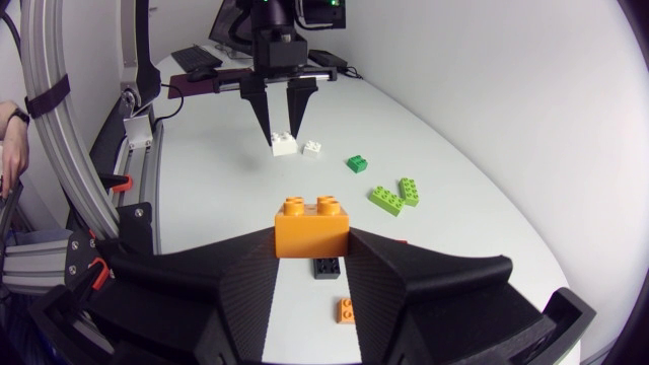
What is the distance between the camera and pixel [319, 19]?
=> approx. 9.6 in
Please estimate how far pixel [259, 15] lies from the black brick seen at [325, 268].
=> approx. 13.1 in
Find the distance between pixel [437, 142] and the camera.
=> approx. 27.7 in
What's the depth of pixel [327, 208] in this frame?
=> approx. 3.8 in
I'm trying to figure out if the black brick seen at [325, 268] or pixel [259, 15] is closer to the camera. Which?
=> pixel [259, 15]
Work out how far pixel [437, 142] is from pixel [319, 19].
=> approx. 24.5 in
